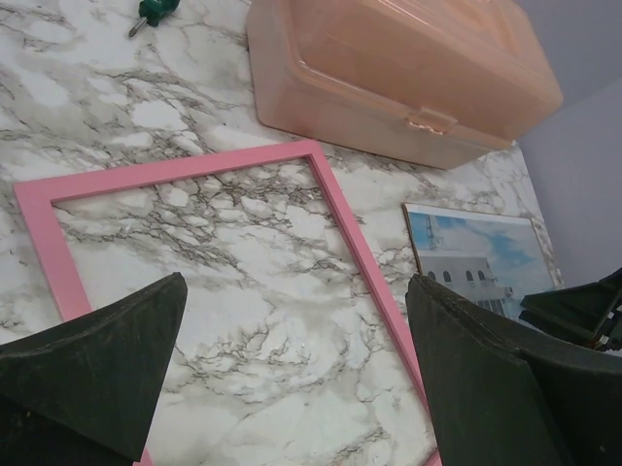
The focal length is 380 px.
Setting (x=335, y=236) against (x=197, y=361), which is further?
(x=335, y=236)

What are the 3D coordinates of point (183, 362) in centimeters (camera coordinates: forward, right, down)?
(34.2, -11.8, 11.3)

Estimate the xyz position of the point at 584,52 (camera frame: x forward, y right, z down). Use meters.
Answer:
(0.730, 0.525, -0.359)

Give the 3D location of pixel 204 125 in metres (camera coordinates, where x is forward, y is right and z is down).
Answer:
(0.445, -0.128, -0.132)

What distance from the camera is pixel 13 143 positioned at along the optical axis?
0.328m

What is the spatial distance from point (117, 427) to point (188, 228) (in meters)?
0.308

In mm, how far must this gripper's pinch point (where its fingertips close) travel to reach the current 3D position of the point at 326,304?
308

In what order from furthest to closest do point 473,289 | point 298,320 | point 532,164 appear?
point 532,164
point 473,289
point 298,320

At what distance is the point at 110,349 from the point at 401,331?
0.438 m

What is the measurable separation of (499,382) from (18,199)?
0.370 m

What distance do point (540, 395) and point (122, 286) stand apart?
34.3cm

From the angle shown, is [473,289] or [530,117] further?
[473,289]

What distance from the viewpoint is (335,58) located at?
0.401 m

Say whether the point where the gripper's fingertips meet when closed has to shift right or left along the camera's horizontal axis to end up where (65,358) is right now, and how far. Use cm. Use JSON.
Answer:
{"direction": "left", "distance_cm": 4.4}

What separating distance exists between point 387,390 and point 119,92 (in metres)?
0.452

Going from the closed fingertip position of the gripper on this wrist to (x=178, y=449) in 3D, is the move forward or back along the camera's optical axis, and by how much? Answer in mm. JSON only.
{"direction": "forward", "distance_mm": 166}

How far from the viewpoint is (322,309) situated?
445mm

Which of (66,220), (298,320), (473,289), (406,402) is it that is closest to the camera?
(66,220)

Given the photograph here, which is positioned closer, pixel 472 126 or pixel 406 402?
pixel 406 402

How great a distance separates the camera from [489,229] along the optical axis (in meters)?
0.711

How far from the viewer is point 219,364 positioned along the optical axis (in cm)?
35.8

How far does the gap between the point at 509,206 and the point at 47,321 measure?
809mm

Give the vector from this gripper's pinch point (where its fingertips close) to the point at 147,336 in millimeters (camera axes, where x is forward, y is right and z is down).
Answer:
(-35, -44, 11)

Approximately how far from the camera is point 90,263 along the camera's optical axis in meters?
0.329

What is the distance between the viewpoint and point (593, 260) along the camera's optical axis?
79.4cm

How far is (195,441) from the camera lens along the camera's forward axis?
12.79 inches

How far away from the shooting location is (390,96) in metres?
0.462
